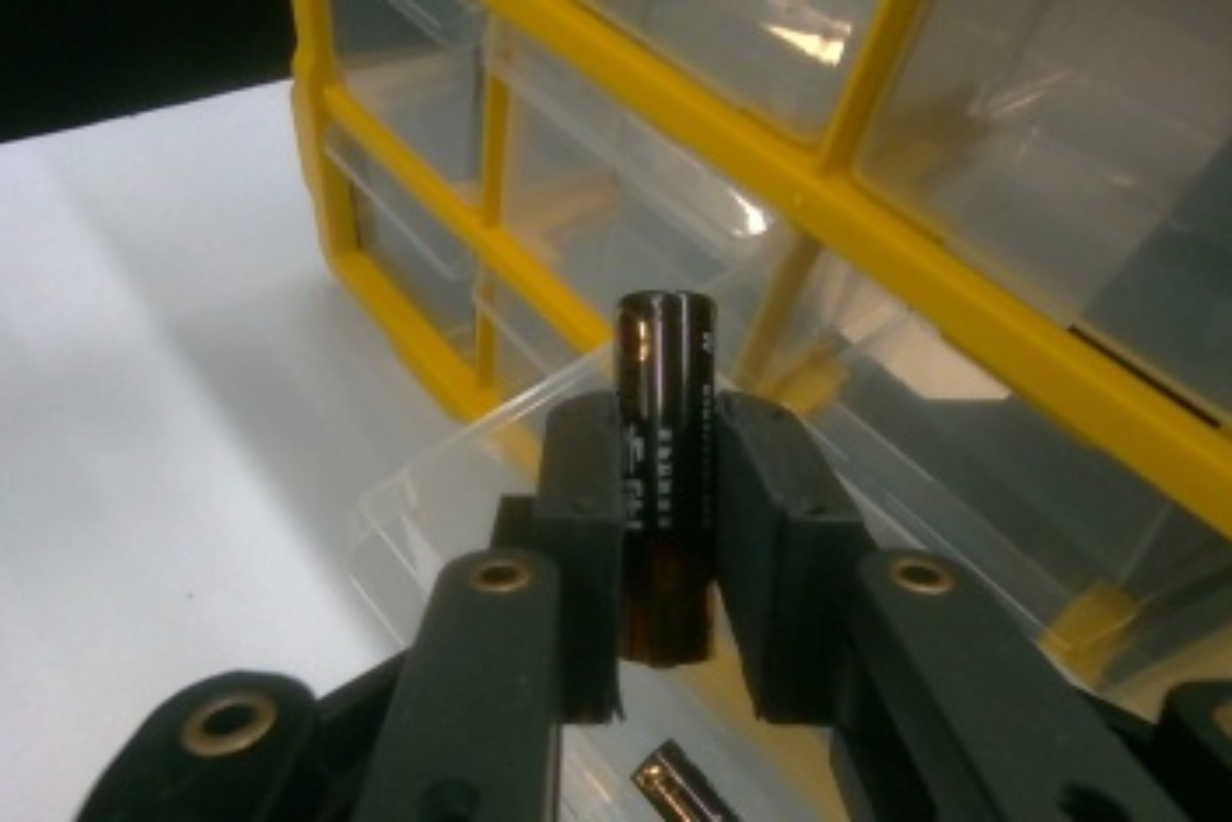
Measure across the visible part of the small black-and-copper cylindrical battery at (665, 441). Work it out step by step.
Real size ≈ 4.4 cm
Edges: (665, 292), (665, 666)
Size in pixels = 666 − 292 = 374 px
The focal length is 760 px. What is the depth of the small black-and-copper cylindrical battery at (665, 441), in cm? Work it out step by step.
Distance = focal length × real size ÷ size in pixels = 760 × 4.4 ÷ 374 = 8.9 cm
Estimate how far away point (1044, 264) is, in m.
0.147
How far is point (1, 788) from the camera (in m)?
0.254
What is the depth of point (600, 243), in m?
0.252
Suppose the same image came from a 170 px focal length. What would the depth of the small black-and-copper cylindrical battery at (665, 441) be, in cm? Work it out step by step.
Distance = focal length × real size ÷ size in pixels = 170 × 4.4 ÷ 374 = 2.0 cm
